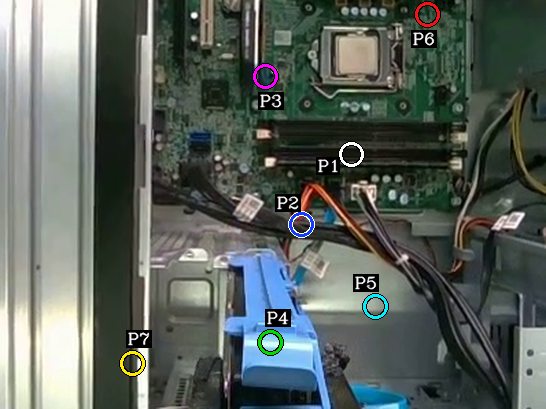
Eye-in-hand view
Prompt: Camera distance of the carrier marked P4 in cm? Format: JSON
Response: {"result_cm": 13.2}

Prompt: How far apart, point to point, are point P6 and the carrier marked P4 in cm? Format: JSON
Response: {"result_cm": 36.5}

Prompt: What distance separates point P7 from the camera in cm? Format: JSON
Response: {"result_cm": 27.0}

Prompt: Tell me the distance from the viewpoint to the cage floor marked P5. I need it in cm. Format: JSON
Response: {"result_cm": 45.6}

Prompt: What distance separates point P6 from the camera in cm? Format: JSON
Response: {"result_cm": 42.4}

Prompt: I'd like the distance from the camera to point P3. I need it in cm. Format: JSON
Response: {"result_cm": 41.6}

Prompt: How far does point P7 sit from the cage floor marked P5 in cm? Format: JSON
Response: {"result_cm": 24.0}

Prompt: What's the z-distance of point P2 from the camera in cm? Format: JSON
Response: {"result_cm": 37.0}

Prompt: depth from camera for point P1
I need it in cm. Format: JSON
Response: {"result_cm": 41.8}

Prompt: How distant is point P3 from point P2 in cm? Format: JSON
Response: {"result_cm": 12.4}

